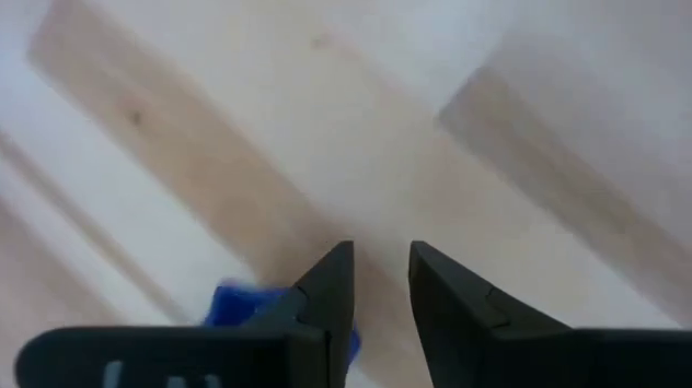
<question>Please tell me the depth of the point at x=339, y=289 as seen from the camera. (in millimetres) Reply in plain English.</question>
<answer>Looking through the camera, the point at x=339, y=289 is about 75 millimetres away.</answer>
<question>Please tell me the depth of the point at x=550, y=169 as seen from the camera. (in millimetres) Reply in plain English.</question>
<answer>Looking through the camera, the point at x=550, y=169 is about 112 millimetres away.</answer>
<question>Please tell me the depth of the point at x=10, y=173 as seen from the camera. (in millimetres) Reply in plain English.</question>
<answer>Looking through the camera, the point at x=10, y=173 is about 147 millimetres away.</answer>
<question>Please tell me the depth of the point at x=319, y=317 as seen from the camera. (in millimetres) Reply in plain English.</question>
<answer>Looking through the camera, the point at x=319, y=317 is about 62 millimetres away.</answer>
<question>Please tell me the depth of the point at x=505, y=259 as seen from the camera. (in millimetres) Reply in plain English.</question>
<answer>Looking through the camera, the point at x=505, y=259 is about 119 millimetres away.</answer>
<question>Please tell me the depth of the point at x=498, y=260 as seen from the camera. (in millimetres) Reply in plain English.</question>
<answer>Looking through the camera, the point at x=498, y=260 is about 119 millimetres away.</answer>
